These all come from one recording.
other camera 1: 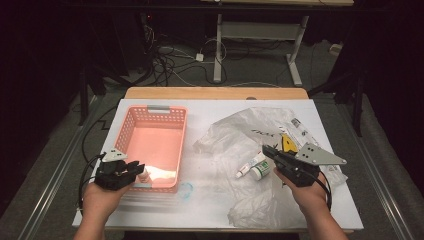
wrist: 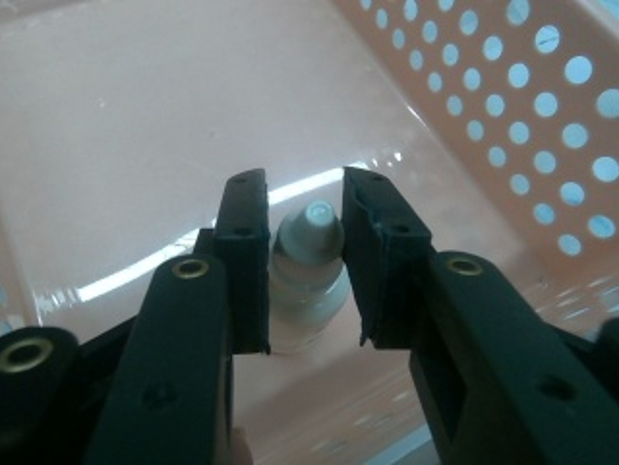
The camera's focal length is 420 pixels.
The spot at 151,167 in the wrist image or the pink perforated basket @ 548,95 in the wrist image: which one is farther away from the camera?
spot at 151,167 in the wrist image

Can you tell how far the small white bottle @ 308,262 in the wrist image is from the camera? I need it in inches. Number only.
4.0

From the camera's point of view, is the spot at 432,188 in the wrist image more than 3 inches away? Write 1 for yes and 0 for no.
1

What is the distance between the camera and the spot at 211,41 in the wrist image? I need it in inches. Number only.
8.6

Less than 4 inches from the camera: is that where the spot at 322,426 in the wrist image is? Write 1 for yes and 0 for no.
0

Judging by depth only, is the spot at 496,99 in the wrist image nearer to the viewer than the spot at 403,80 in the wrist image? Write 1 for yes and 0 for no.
1

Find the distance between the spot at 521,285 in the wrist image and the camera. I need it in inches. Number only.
7.1

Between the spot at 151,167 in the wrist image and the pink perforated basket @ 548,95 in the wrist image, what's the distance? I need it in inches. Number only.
6.2

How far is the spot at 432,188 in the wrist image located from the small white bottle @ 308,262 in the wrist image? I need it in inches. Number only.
4.4

